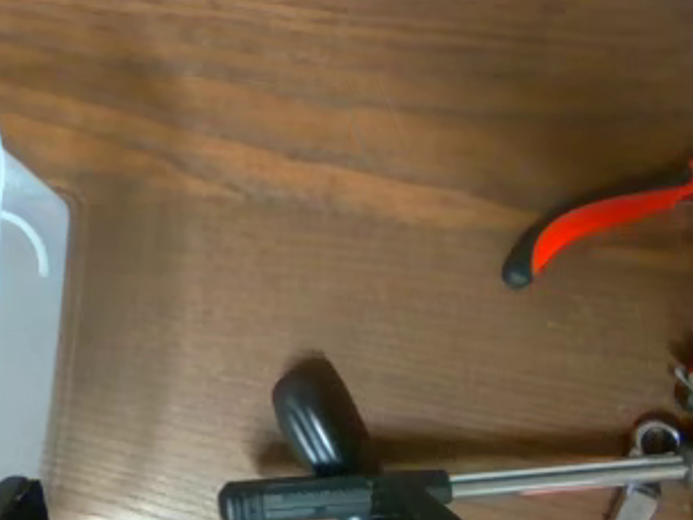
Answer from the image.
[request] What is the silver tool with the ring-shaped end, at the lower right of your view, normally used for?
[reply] Turning nuts and bolts
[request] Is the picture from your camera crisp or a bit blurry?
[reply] A bit blurry
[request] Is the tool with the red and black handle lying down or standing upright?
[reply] Lying down
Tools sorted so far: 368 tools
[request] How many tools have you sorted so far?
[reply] I have sorted 368 tools so far.
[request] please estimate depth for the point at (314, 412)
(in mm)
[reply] 282
